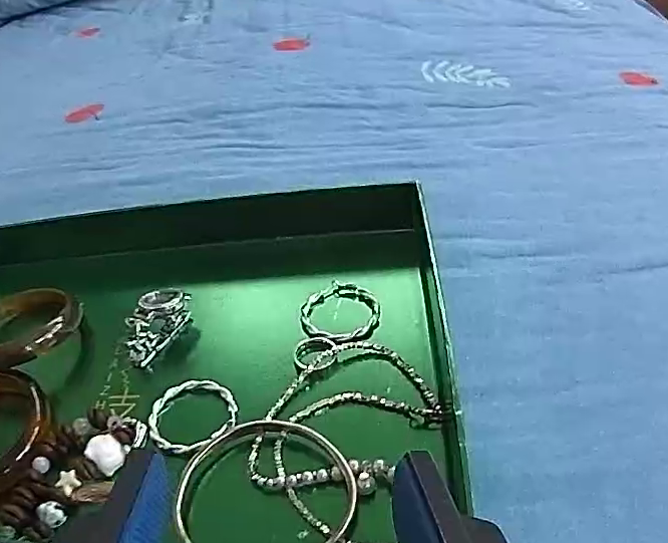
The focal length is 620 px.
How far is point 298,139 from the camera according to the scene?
1.594 ft

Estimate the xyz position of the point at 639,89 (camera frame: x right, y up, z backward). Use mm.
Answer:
(296, 176, -528)

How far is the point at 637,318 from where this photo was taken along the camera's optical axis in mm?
288

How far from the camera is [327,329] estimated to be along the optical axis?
0.991 ft

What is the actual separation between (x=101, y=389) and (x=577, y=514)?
8.73 inches

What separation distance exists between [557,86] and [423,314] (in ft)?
1.140

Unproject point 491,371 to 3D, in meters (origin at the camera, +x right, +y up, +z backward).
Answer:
(0.072, -0.045, -0.272)

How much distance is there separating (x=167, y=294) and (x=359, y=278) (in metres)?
0.101

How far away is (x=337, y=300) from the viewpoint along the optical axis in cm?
31.8

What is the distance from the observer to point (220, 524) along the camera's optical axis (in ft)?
0.728

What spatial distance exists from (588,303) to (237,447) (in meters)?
0.188

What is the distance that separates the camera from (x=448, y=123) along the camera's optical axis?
48.8 cm

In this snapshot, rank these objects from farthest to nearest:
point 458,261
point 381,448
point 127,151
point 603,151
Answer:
1. point 127,151
2. point 603,151
3. point 458,261
4. point 381,448

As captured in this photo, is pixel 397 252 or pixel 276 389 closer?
pixel 276 389

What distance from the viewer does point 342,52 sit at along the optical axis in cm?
65.4

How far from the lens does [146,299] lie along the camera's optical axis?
302mm

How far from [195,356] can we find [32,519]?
4.40 inches

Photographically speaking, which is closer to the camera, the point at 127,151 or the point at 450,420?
the point at 450,420

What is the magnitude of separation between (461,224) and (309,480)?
0.195 meters

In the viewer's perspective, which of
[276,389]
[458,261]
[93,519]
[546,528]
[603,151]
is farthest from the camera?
[603,151]

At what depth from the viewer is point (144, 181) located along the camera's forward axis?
45.0cm

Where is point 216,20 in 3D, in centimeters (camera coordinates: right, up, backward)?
(-16.5, 36.6, -83.6)

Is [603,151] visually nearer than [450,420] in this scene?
No
